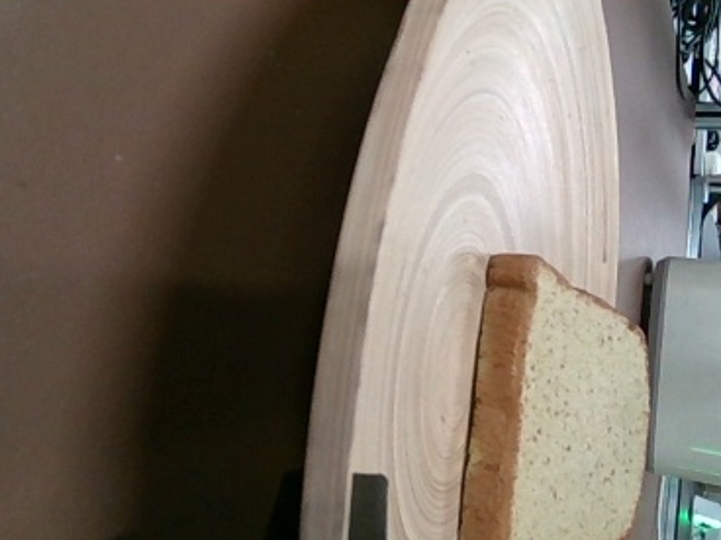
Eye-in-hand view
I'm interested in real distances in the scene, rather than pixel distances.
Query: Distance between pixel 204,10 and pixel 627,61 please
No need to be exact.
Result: Approximately 0.56 metres
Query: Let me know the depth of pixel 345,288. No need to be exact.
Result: Approximately 0.12 metres
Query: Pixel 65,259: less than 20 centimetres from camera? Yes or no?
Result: Yes
